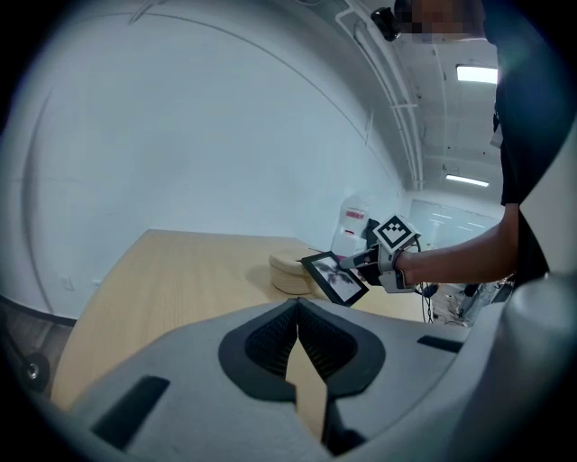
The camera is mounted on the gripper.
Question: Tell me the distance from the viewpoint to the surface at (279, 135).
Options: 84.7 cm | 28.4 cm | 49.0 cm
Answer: 84.7 cm

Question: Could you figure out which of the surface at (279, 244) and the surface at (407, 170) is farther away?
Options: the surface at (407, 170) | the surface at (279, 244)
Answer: the surface at (407, 170)

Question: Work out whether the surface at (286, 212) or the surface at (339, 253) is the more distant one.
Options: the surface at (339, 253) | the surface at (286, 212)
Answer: the surface at (339, 253)

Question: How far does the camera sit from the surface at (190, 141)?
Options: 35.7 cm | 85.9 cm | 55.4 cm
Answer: 55.4 cm

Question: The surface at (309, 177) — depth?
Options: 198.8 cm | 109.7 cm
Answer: 109.7 cm

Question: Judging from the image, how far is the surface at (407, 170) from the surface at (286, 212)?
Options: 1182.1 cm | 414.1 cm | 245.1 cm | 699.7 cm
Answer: 414.1 cm

